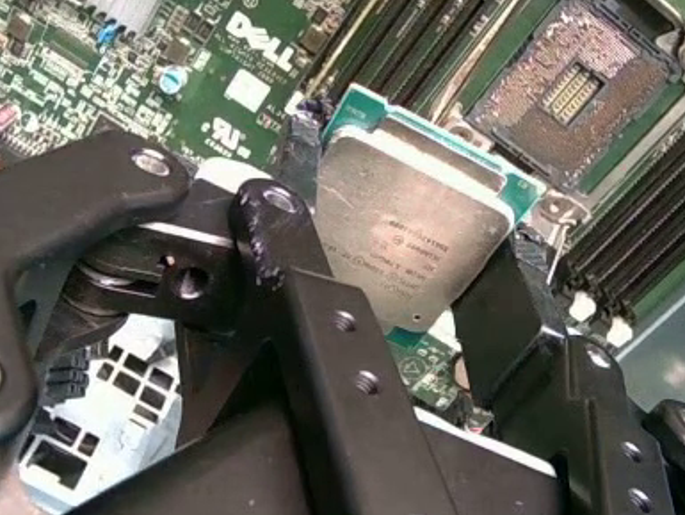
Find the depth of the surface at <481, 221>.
142mm
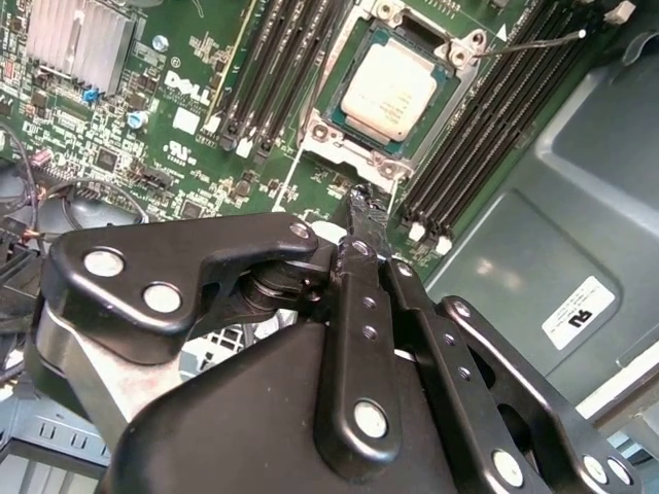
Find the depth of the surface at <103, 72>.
214mm
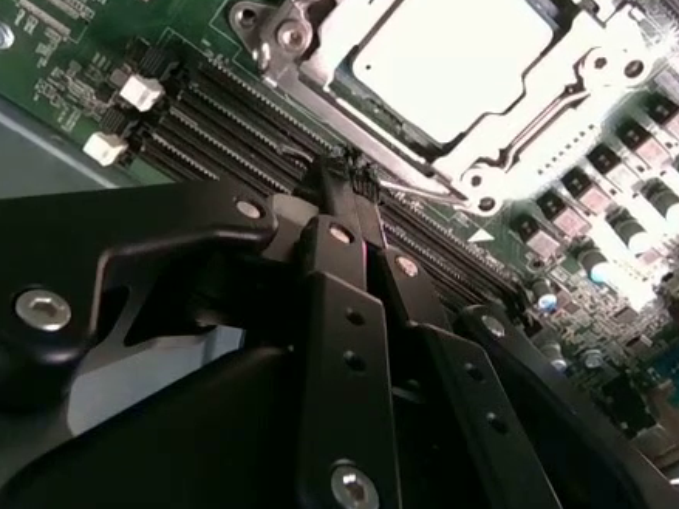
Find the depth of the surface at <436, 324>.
112mm
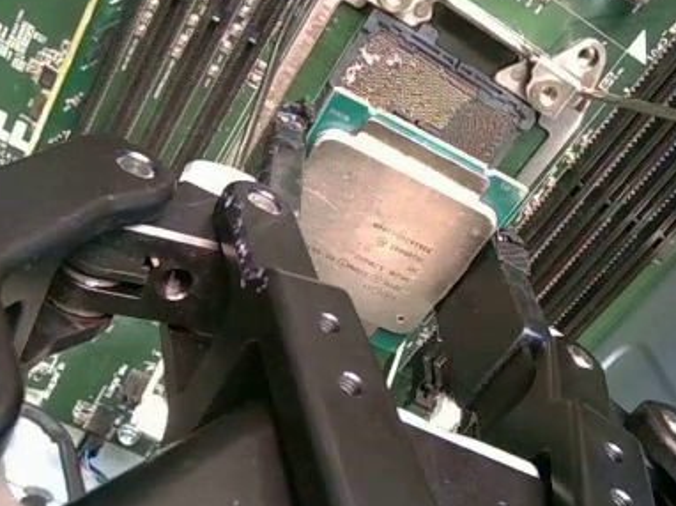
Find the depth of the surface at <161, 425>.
237mm
